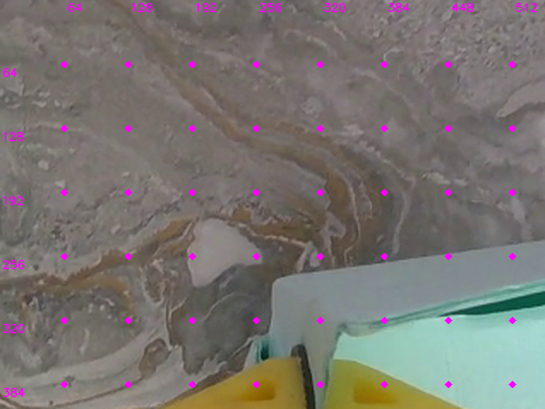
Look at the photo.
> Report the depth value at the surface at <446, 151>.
It's 22.3 centimetres away.
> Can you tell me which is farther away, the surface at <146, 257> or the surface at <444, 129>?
My answer is the surface at <444, 129>.
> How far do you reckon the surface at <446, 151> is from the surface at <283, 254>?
~6.7 centimetres
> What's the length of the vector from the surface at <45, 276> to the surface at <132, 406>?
Around 4.2 centimetres, point to point.
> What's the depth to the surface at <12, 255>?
18.2 centimetres or so.
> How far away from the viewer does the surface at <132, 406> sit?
I'd estimate 18.7 centimetres.
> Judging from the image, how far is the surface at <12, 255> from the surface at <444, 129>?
Around 13.9 centimetres, point to point.
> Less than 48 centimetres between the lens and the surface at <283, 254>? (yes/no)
yes
